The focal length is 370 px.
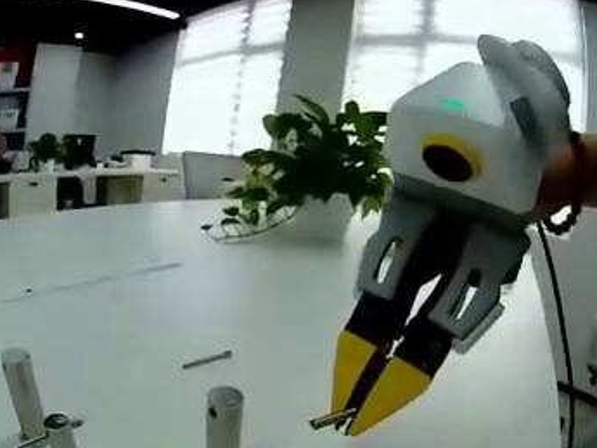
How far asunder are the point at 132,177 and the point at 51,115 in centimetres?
247.5

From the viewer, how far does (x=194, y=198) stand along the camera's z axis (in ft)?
5.639

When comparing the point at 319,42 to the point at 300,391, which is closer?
the point at 300,391

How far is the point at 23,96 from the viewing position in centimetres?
393.2

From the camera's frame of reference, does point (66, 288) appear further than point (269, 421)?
Yes

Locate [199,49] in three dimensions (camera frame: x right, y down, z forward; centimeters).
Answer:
(-113.1, -222.6, 408.0)

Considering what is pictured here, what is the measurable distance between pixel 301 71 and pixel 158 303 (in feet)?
9.777

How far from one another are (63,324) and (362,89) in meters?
2.791

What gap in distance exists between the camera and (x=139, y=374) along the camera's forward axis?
0.264 meters

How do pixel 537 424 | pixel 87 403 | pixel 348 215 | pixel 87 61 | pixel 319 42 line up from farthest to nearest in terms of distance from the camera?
pixel 87 61, pixel 319 42, pixel 348 215, pixel 537 424, pixel 87 403

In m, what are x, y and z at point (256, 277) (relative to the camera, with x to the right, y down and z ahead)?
(-0.064, 0.083, 0.560)

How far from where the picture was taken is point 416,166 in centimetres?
15.7

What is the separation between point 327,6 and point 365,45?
56.8 cm

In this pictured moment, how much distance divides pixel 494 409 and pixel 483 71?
1.009ft

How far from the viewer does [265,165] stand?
84.0 centimetres

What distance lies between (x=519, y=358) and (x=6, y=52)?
20.194 feet

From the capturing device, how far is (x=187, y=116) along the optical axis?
4.174 meters

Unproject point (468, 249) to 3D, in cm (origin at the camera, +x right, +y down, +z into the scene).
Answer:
(8.3, 0.9, 16.6)

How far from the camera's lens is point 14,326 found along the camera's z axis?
0.288m

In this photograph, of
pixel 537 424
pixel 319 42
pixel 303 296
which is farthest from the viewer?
pixel 319 42

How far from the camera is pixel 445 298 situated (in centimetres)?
16.2

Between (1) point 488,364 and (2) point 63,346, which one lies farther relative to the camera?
(1) point 488,364

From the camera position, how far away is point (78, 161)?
3249mm
